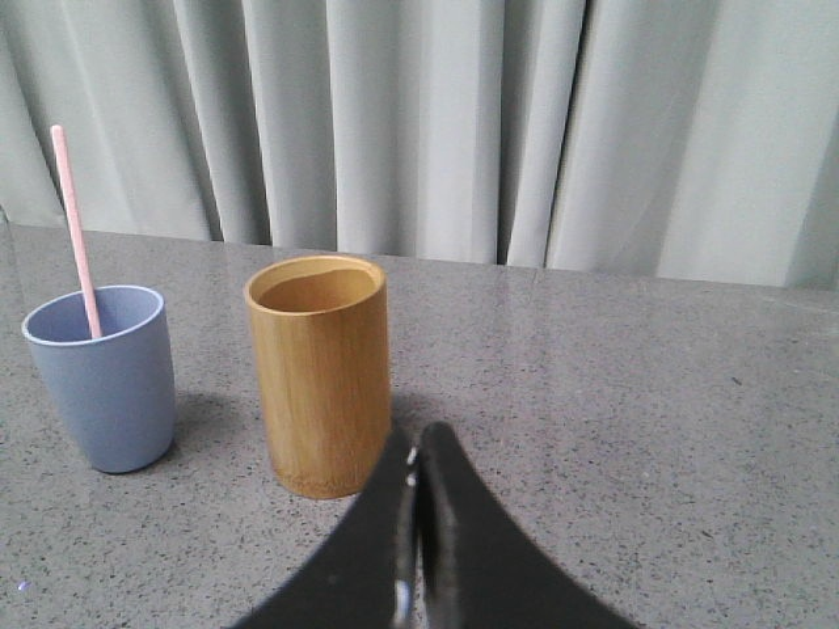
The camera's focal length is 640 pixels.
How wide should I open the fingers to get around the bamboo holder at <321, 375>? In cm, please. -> Something like 7.6 cm.
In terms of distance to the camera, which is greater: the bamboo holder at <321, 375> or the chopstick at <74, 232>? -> The chopstick is the farther one.
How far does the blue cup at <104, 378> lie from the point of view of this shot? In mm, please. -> About 372 mm.
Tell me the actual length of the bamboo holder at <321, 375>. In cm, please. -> Probably 14.9 cm.
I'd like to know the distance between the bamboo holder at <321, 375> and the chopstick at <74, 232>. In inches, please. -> Straight line: 7.8 in.
